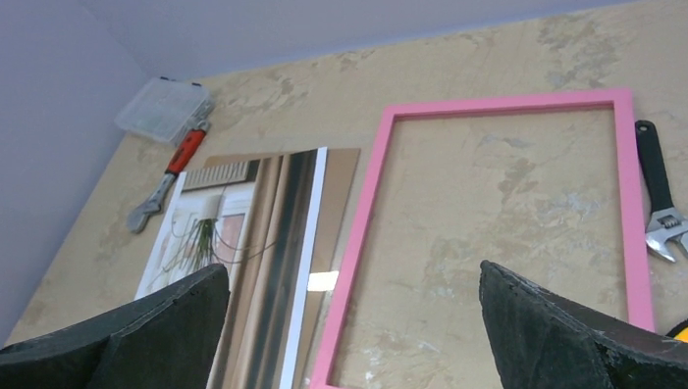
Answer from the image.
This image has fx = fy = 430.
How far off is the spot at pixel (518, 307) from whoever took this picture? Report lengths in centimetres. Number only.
10.8
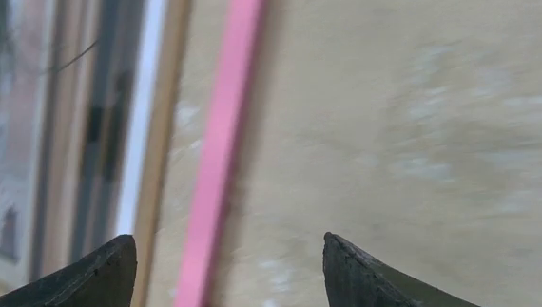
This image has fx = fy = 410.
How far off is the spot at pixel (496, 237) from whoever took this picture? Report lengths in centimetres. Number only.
21.6
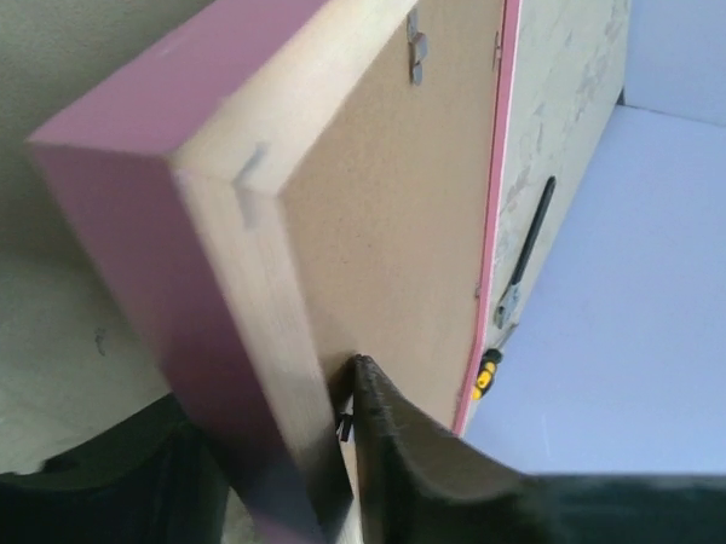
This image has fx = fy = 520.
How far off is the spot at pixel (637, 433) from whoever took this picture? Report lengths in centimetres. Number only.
74.1
